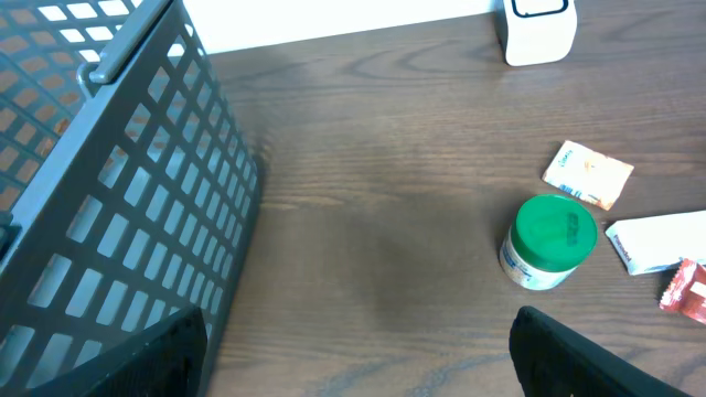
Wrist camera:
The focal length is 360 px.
Quick one: lateral offset from the jaws to the orange-red packet at (685,293) (cm)? No need to be exact. Don't use digits.

Thirty centimetres to the right

Robot, is the long white package at (655,240) under 70 centimetres from your finger tips?

Yep

Fingertips to the green-lidded jar, what's the distance (cm)? No need to be exact. Don't use digits.

Twenty-seven centimetres

Determine the axial distance between the fingertips and the orange-red packet at (685,293). In cm, please. No need to be exact. Don't use digits.

Eighteen centimetres

